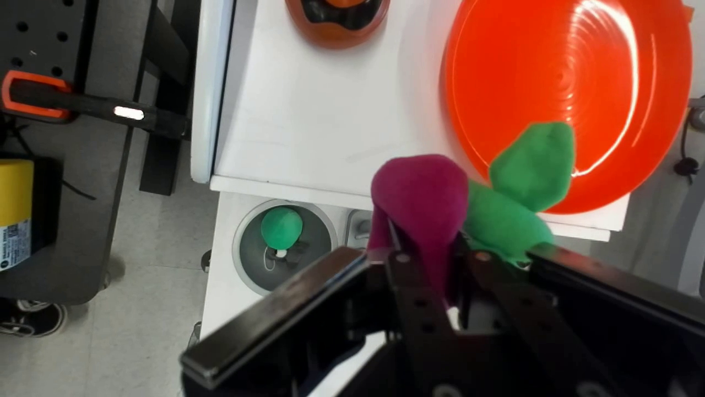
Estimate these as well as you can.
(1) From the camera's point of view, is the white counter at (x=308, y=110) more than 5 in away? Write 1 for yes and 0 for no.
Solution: 1
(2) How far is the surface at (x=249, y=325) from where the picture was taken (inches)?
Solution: 3.8 in
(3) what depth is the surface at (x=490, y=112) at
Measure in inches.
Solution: 10.6 in
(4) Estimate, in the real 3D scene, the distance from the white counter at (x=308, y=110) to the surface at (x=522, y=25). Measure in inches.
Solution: 6.0 in
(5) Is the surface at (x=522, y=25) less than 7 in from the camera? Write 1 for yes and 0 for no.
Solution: 0
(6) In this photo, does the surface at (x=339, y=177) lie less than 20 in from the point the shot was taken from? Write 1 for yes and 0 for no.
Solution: 1
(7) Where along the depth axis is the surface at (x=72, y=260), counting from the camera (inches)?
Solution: 12.9 in
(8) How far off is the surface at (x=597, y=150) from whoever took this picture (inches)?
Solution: 11.6 in
